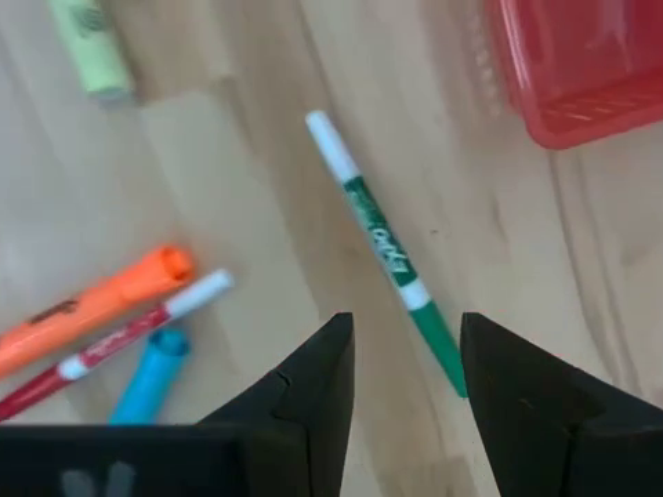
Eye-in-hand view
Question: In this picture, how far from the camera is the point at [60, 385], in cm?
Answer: Around 21.3cm.

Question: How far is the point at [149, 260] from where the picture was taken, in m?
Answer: 0.194m or so.

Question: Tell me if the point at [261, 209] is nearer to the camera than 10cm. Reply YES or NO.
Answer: NO

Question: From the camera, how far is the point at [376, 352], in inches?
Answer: That's 7.9in.

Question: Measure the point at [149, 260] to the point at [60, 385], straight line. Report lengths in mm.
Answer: About 77mm, straight-line.

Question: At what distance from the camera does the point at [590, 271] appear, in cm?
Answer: Around 18.3cm.

